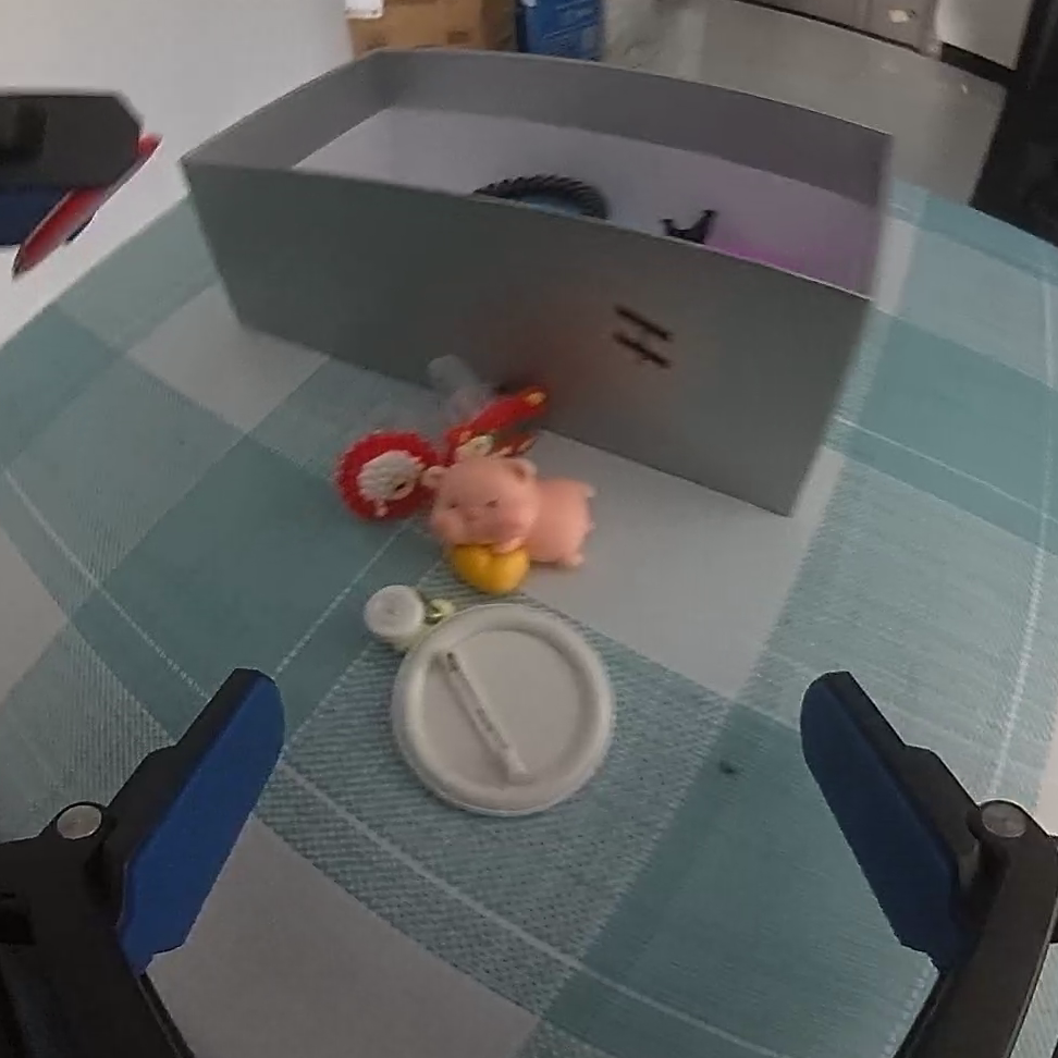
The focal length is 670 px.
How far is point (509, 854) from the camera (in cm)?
11.0
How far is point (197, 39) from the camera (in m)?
0.78
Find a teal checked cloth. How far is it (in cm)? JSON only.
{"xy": [115, 519], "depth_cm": 15.7}
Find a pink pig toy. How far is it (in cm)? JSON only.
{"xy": [496, 504], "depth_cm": 13.3}
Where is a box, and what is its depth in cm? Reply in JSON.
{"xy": [352, 234], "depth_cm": 14.7}
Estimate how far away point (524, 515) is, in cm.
13.3
